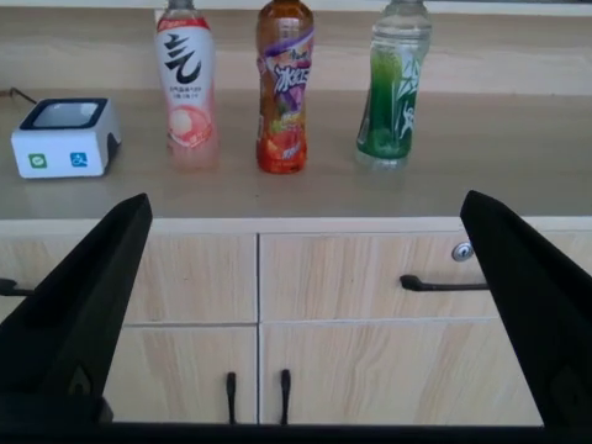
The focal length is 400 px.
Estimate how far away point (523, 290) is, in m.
0.09
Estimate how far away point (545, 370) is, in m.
0.08
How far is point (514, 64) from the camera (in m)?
0.82
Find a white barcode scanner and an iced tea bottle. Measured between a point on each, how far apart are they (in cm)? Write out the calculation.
White barcode scanner: at (68, 136), depth ≈ 43.5 cm
Iced tea bottle: at (284, 90), depth ≈ 44.1 cm
Offset across the image ≈ 24.1 cm
Depth offset = 44.1 - 43.5 = 0.6 cm
Straight-line distance = √(offset across the image² + depth offset²) = √(24.1² + 0.6²) = 24.1 cm
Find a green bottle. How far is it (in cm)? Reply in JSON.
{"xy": [392, 84], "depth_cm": 44.5}
